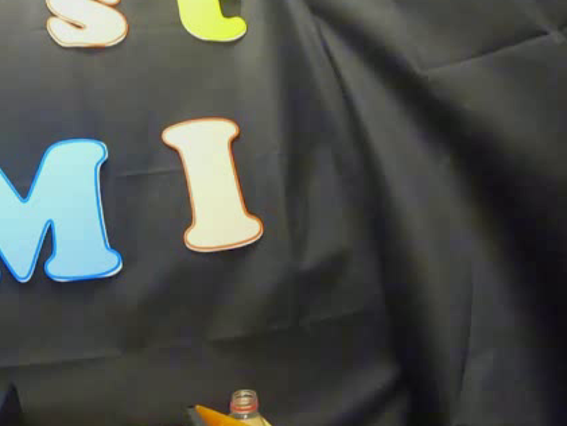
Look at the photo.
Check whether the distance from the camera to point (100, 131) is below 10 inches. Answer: no
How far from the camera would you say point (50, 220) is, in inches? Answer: 26.6 inches
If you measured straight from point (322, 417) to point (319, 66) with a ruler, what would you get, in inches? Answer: 33.9 inches
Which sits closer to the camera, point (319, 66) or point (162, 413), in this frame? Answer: point (162, 413)
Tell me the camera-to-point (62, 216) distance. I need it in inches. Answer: 27.1 inches
